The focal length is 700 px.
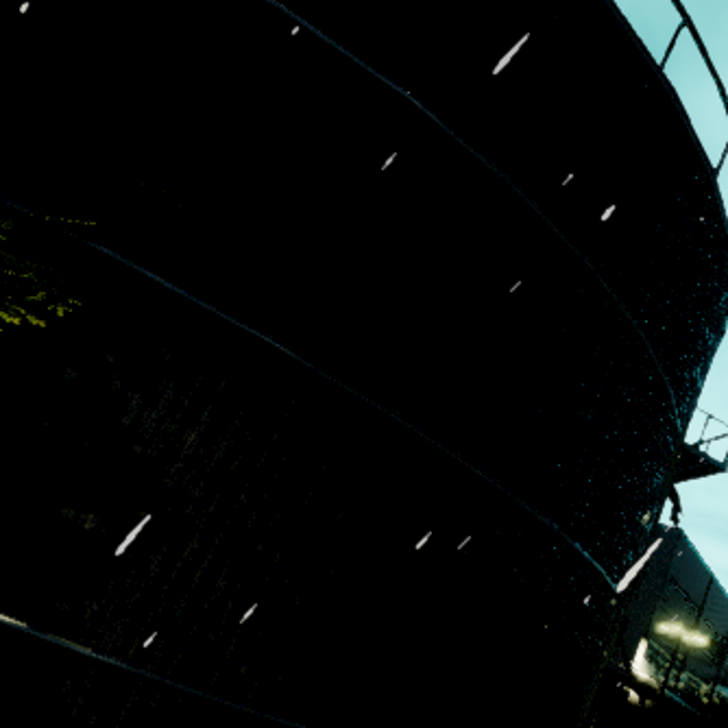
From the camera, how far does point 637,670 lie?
3090cm

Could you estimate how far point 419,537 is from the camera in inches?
285

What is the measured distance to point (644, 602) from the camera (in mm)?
33203

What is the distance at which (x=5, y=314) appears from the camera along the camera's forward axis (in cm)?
468

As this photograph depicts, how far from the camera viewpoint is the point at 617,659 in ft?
106

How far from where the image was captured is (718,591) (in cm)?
4042
